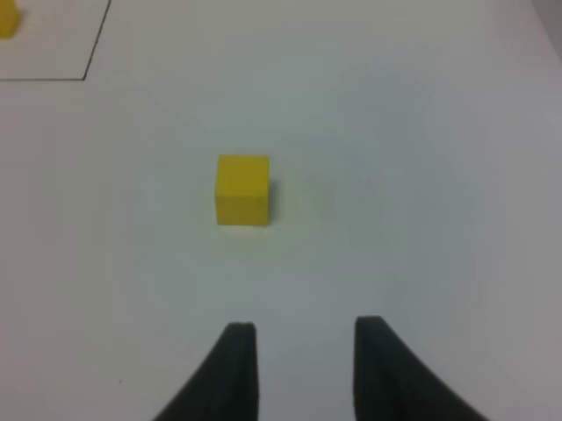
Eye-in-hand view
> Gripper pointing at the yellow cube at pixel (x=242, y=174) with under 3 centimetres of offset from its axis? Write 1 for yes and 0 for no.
0
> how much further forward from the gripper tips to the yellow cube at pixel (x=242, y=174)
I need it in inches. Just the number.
11
